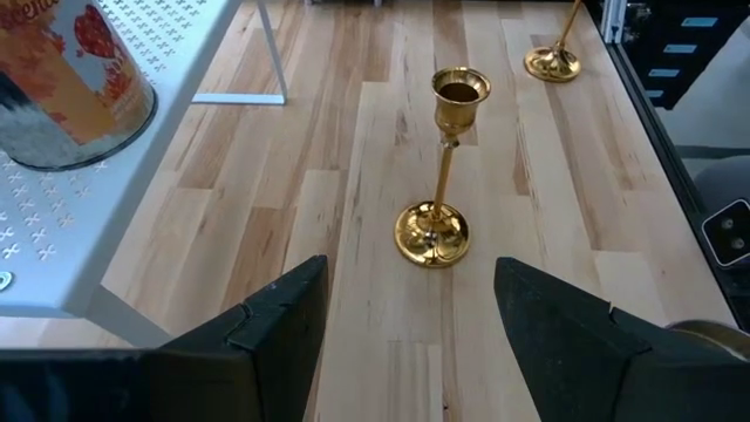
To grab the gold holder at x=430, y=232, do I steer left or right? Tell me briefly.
Relative to my fingers, the gold holder at x=430, y=232 is on my right.
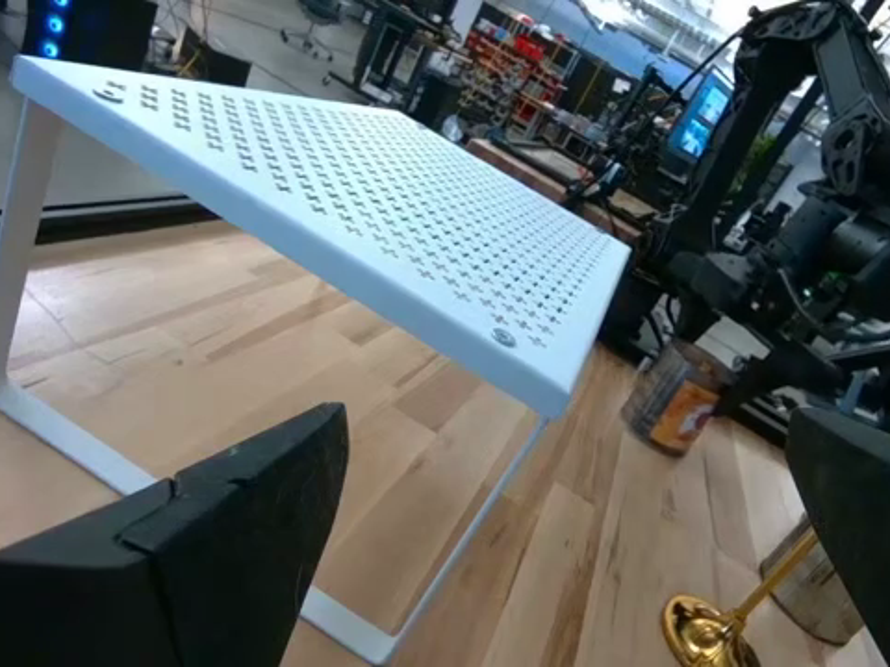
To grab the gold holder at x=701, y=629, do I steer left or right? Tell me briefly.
Relative to my fingers, the gold holder at x=701, y=629 is on my right.
